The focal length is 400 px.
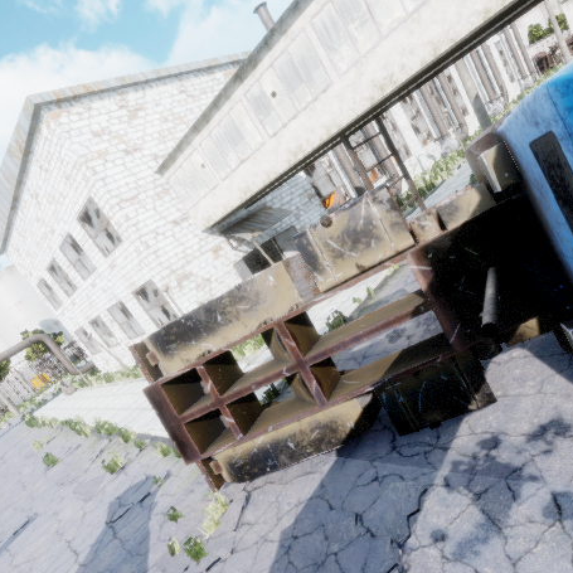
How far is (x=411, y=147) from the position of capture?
3050 cm

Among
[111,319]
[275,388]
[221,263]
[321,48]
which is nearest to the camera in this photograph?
[275,388]

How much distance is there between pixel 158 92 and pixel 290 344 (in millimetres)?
16985

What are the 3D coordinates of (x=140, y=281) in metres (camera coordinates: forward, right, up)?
(18.42, -6.38, 0.20)

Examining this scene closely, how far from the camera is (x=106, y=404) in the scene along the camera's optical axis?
2037 centimetres

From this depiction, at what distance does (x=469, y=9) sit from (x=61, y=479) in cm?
1662

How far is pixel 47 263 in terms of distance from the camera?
2535cm

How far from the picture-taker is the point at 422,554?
12.2ft

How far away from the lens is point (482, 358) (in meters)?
4.92

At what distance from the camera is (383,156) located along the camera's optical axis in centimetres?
2609

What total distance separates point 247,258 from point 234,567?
24160 mm

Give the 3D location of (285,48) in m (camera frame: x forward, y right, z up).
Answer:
(11.11, 0.01, 6.39)

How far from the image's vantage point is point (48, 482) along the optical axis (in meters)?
13.7

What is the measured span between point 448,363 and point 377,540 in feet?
7.35

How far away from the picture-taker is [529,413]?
4458 mm

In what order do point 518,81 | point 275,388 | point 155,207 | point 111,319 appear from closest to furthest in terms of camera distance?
point 275,388 < point 155,207 < point 111,319 < point 518,81

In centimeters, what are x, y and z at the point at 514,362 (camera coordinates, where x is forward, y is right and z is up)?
(542, 323, -107)

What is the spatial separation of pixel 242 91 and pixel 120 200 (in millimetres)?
6832

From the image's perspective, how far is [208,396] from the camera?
6714 mm

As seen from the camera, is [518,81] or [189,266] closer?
[189,266]

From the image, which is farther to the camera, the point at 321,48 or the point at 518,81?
the point at 518,81

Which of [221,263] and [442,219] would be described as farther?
[221,263]

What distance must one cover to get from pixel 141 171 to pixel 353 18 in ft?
32.3
